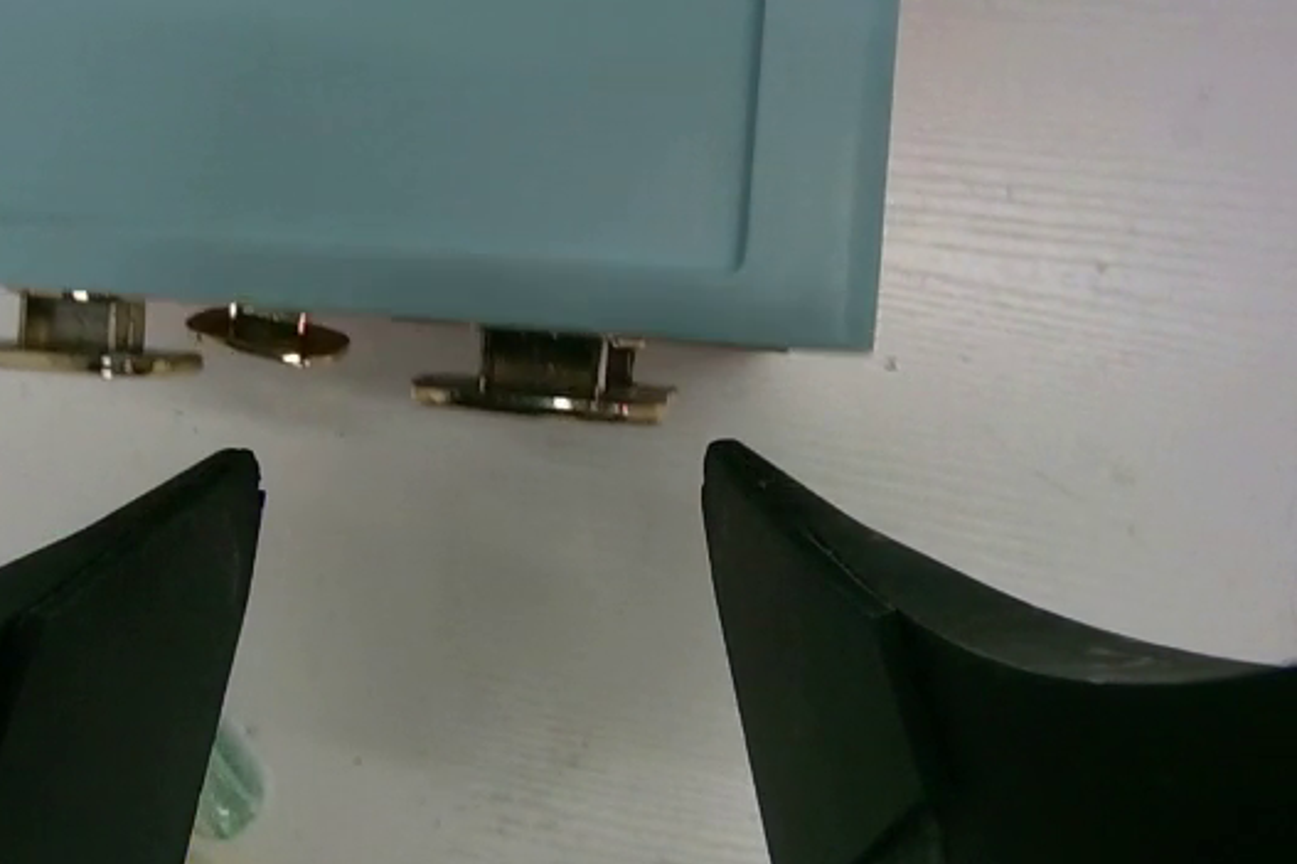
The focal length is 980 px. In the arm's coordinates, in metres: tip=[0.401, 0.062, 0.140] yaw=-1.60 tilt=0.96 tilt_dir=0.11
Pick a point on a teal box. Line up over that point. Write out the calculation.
Teal box: pixel (316, 16)
Where the gripper would land: (579, 440)
Offset right in the picture ≈ -0.013 m
Offset up in the picture ≈ 0.058 m
Picture right, in the arm's axes = (cos(yaw), sin(yaw)) = (cos(-1.60), sin(-1.60)) = (-0.029, -1.000)
Picture up, in the arm's axes = (-sin(yaw), cos(yaw)) = (1.000, -0.029)
Move = offset right * picture right + offset up * picture up = -0.013 * (-0.029, -1.000) + 0.058 * (1.000, -0.029) = (0.058, 0.011) m
Target = tip + move = (0.401, 0.062) + (0.058, 0.011) = (0.459, 0.073) m
Distance to move = sqrt(0.058^2 + 0.011^2) = 0.059 m
Lined up before moving (within 0.02 m)? 0.059 >= 0.02, so no
